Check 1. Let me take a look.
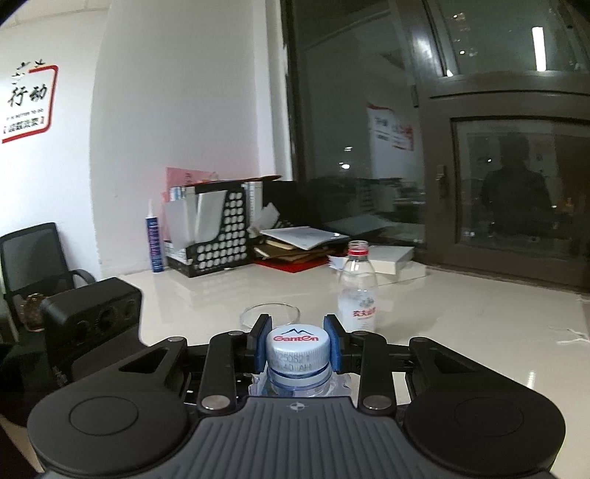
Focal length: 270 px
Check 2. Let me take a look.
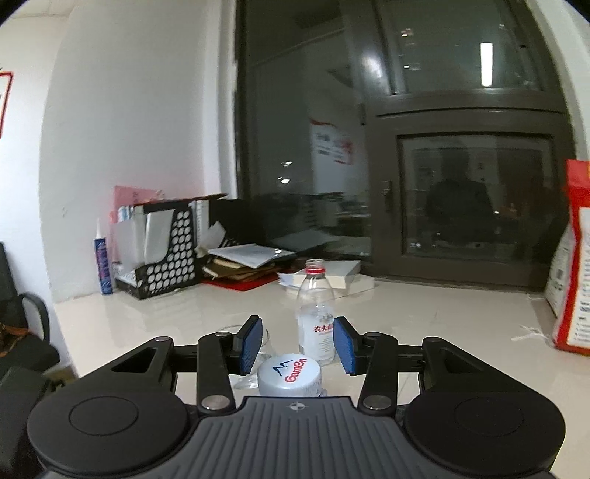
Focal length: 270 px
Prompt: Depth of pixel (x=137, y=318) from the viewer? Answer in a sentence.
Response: The estimated depth of pixel (x=137, y=318) from the camera is 26 inches.

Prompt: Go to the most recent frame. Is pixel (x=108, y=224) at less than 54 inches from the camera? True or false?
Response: True.

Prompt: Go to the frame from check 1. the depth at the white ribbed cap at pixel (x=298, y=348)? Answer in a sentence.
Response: From where the picture was taken, the white ribbed cap at pixel (x=298, y=348) is about 4 inches away.

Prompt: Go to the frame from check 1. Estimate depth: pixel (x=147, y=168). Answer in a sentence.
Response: In camera coordinates, pixel (x=147, y=168) has a depth of 37 inches.

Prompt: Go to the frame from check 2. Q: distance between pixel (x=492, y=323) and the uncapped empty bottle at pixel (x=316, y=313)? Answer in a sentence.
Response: distance from pixel (x=492, y=323) to the uncapped empty bottle at pixel (x=316, y=313) is roughly 17 inches

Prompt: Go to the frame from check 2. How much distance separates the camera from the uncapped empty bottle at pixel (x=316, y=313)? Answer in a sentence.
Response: The estimated depth of the uncapped empty bottle at pixel (x=316, y=313) from the camera is 16 inches.

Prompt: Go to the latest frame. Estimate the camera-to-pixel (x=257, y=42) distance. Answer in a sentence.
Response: Seen from the camera, pixel (x=257, y=42) lies at a depth of 41 inches.

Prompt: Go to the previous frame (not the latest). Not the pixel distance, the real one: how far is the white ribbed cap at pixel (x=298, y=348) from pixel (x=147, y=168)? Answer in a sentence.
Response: Measured in 3D, the distance from the white ribbed cap at pixel (x=298, y=348) to pixel (x=147, y=168) is 43 inches.

